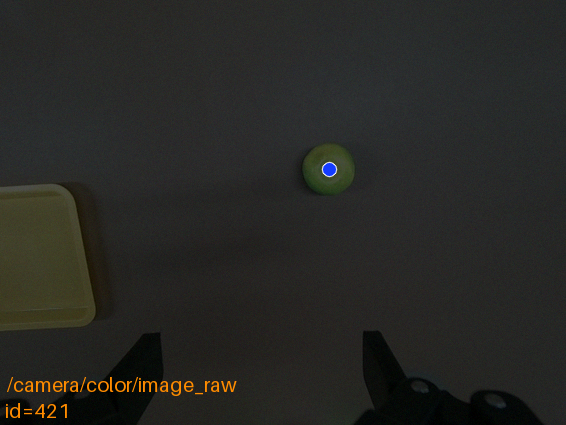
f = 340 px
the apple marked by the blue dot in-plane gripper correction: Right 8.1 cm, then up 8.5 cm.
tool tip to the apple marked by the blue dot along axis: 36.5 cm.
